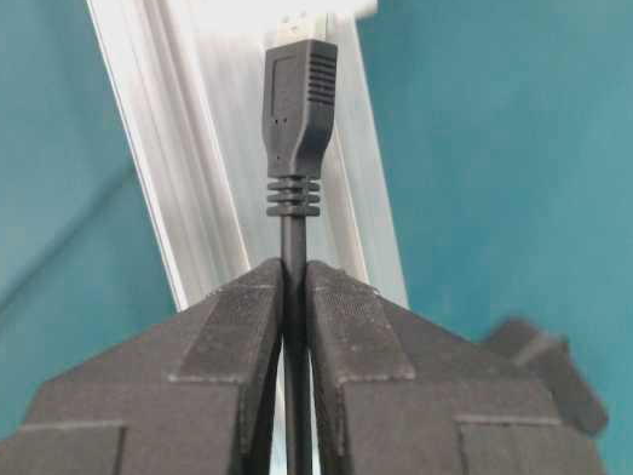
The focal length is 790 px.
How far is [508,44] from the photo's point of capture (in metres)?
0.24

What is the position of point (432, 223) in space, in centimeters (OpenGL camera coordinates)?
(3.6, 0.4, -24.8)

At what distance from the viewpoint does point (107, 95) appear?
20.9 cm

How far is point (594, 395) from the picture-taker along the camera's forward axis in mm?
275

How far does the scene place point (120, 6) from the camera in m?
0.19

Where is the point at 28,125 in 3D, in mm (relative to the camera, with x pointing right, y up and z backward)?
(-76, 29, -205)

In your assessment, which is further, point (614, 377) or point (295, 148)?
point (614, 377)

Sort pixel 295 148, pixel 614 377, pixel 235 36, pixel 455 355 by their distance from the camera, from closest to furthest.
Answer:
pixel 455 355 < pixel 295 148 < pixel 235 36 < pixel 614 377

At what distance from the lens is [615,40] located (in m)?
0.25

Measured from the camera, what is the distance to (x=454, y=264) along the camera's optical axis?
0.25m

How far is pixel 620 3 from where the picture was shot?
0.818 ft

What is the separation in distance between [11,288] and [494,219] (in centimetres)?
14.8

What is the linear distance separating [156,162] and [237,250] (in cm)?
3.2

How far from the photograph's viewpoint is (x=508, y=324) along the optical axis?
0.865 ft

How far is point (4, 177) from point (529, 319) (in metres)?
0.17

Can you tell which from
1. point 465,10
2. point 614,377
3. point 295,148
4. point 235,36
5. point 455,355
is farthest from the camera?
point 614,377

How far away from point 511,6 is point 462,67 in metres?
0.02

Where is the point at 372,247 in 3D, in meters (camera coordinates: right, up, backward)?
(0.015, -0.003, -0.218)

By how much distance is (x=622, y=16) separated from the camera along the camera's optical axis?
0.822ft

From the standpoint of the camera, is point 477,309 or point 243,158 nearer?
point 243,158

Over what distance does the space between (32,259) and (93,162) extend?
0.03 meters

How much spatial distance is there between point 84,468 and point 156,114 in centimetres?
14.0

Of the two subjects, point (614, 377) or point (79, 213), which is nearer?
point (79, 213)
